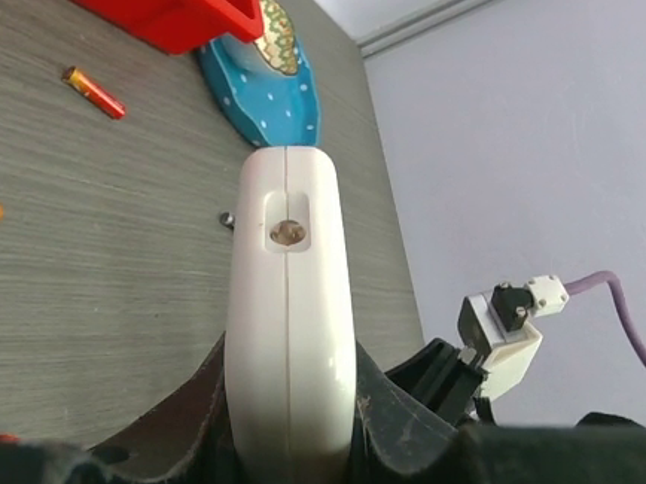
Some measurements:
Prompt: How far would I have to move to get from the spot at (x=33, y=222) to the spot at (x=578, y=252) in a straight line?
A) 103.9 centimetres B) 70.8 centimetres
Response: B)

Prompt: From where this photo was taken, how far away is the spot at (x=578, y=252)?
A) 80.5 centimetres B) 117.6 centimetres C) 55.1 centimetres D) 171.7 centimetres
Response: A)

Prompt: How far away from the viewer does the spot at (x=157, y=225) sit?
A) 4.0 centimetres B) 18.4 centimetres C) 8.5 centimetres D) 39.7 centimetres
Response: D)

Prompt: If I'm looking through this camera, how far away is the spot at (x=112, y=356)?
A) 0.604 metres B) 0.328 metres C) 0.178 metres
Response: B)

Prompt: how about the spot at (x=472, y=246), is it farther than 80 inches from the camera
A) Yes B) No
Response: B)

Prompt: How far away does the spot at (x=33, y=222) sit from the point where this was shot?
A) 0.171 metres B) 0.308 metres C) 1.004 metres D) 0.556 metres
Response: B)

